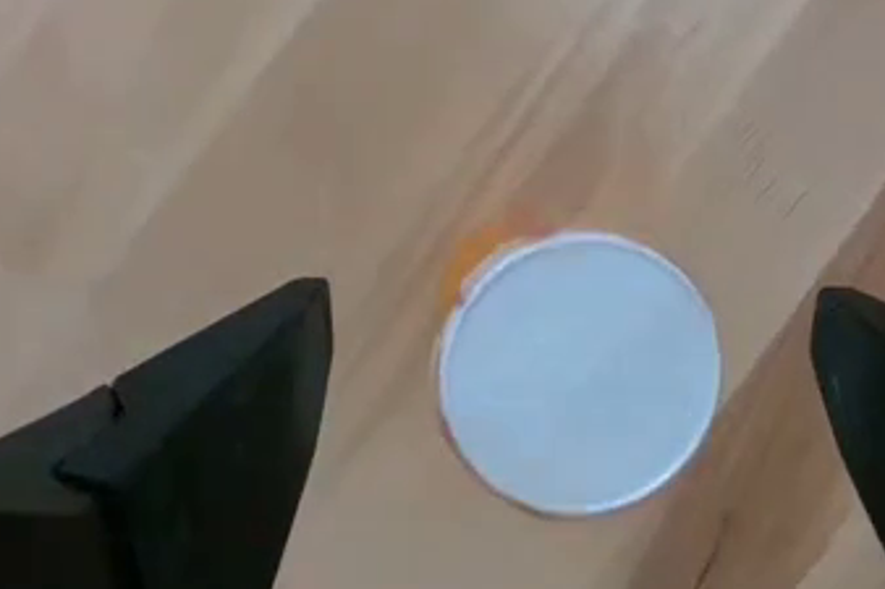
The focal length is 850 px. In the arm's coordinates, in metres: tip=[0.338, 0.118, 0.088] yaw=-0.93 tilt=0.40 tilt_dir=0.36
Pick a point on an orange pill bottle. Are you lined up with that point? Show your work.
Orange pill bottle: pixel (579, 370)
Where the gripper would land: (556, 310)
Gap right in the image ≈ 0.004 m
Gap up in the image ≈ -0.009 m
Image right, in the arm's axes = (cos(yaw), sin(yaw)) = (cos(-0.93), sin(-0.93)) = (0.598, -0.802)
Image up, in the arm's axes = (-sin(yaw), cos(yaw)) = (0.802, 0.598)
Move = gap right * image right + gap up * image up = 0.004 * (0.598, -0.802) + (-0.009) * (0.802, 0.598) = (-0.005, -0.009) m
Goal = tip + move = (0.338, 0.118) + (-0.005, -0.009) = (0.333, 0.109) m
Distance to move = sqrt((-0.005)^2 + (-0.009)^2) = 0.010 m
Lined up (within 0.02 m)? 0.010 < 0.02, so yes
